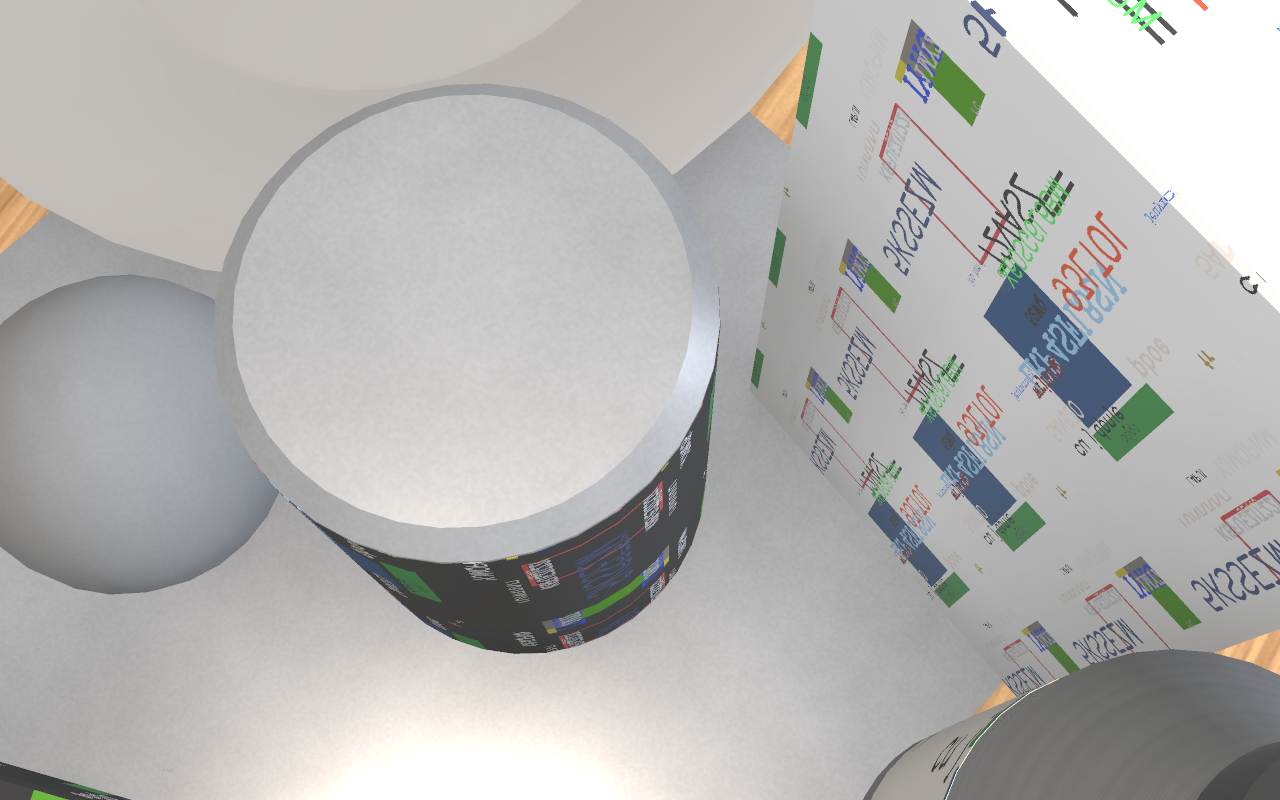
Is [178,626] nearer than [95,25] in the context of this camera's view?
Yes

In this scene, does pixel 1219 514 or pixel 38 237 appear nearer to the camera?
pixel 1219 514

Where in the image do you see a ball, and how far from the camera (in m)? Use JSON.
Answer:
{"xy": [120, 439], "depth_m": 0.263}

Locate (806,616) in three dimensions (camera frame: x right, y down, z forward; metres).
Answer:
(0.034, 0.045, 0.311)

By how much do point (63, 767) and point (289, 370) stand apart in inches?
5.48

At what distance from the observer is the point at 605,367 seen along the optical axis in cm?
21.2

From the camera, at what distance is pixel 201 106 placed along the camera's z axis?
1.110ft

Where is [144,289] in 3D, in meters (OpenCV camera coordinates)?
(-0.093, -0.021, 0.281)

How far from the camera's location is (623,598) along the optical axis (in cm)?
27.8

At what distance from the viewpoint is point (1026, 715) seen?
0.612 feet

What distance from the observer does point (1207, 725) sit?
16.5 centimetres

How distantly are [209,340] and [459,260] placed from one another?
0.082 meters

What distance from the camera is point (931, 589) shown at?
306 millimetres

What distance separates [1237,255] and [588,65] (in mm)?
219

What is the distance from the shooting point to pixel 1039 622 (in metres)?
0.260

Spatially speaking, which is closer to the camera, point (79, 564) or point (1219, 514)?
point (1219, 514)

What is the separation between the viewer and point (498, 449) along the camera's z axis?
0.685 ft

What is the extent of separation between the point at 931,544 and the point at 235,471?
0.131m
